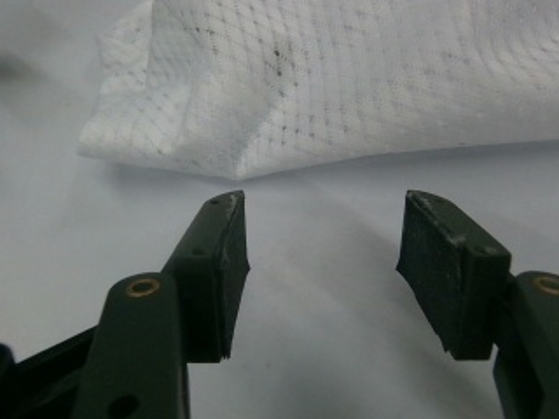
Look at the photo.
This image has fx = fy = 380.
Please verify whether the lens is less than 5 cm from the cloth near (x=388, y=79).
No.
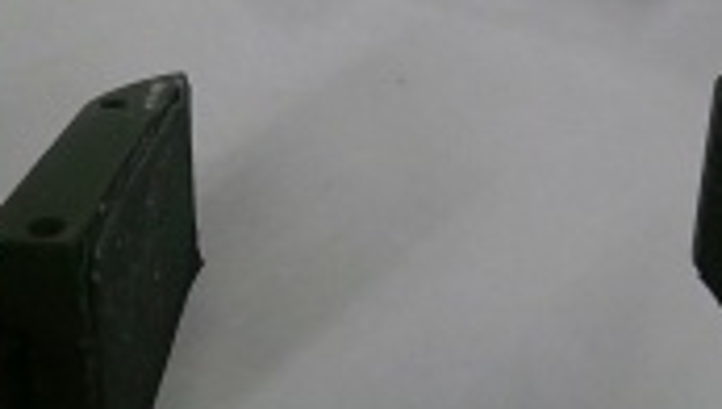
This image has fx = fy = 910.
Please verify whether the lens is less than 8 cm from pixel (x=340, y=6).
No.
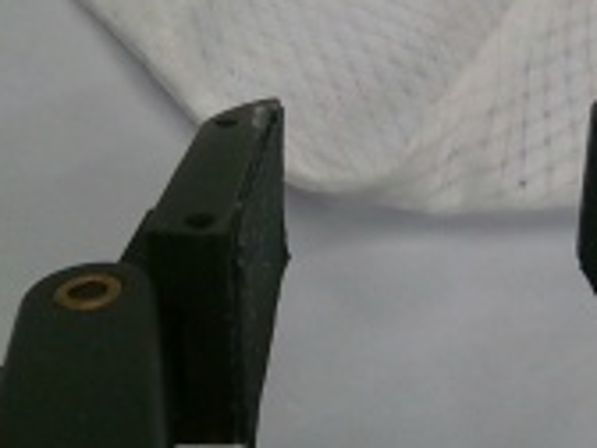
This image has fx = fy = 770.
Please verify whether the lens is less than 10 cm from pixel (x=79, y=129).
No.
